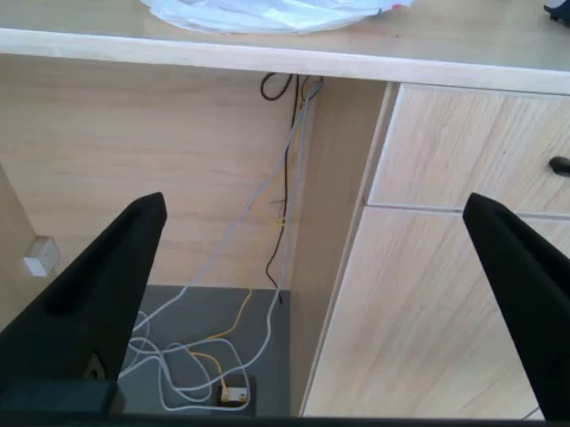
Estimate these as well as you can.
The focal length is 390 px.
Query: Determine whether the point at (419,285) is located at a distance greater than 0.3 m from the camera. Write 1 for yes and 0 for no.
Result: 1
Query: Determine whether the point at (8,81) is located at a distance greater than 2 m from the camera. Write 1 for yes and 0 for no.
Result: 0
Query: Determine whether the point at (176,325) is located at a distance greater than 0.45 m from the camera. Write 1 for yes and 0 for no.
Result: 1
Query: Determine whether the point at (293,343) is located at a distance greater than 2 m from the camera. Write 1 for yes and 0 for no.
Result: 0
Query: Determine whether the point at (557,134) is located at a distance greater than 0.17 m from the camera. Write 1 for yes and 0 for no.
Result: 1
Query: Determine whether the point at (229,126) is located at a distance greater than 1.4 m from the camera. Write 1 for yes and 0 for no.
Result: 0
